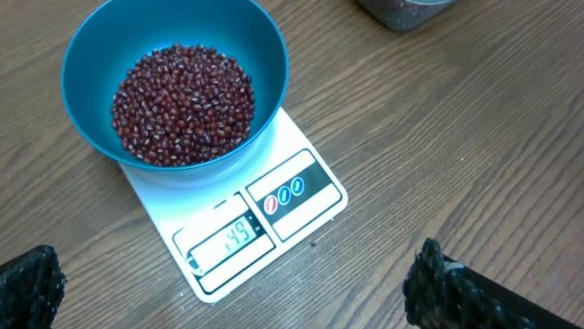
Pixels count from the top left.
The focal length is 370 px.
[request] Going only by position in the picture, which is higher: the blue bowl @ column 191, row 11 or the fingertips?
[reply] the blue bowl @ column 191, row 11
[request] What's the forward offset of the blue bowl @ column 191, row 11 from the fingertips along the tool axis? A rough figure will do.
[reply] 0.27 m
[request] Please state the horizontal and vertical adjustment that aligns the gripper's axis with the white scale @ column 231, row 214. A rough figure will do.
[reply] left 0.01 m / down 0.12 m
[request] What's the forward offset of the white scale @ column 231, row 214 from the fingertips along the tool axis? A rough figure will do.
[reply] 0.18 m
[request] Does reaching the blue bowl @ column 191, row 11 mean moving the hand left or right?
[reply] left
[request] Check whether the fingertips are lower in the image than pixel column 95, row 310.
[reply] no
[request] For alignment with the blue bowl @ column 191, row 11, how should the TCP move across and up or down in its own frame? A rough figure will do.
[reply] left 0.04 m / up 0.03 m
